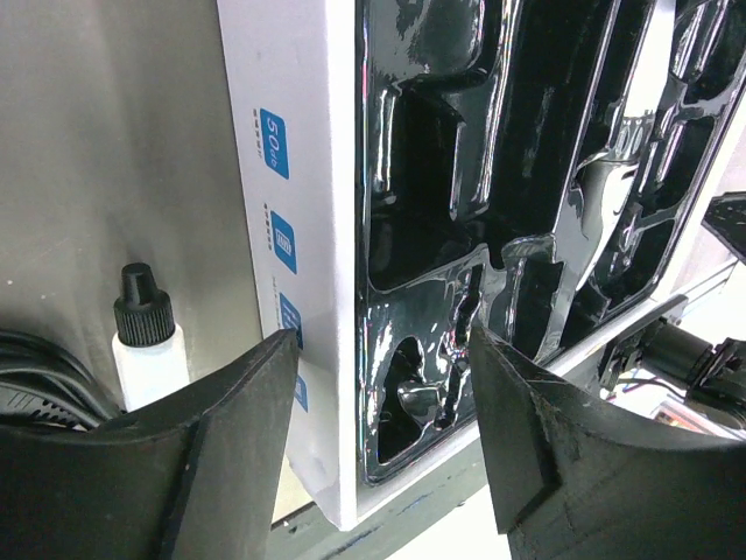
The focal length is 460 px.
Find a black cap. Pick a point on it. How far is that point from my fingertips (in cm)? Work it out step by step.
Where the fingertips would meet: pixel (381, 339), depth ≈ 14.9 cm
Black cap: pixel (143, 314), depth ≈ 13.6 cm
Ahead = object depth - fingertip depth = 13.6 - 14.9 = -1.3 cm
Right of the fingertips ≈ -7.1 cm
Down from the fingertips ≈ -0.9 cm
Straight-line distance = √(ahead² + right² + down²) = √((-1.3)² + (-7.1)² + (-0.9)²) = 7.3 cm
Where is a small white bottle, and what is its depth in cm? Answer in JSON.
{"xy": [148, 349], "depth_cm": 14.0}
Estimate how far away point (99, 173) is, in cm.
12.5
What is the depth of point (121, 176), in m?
0.13
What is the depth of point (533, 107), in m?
0.18
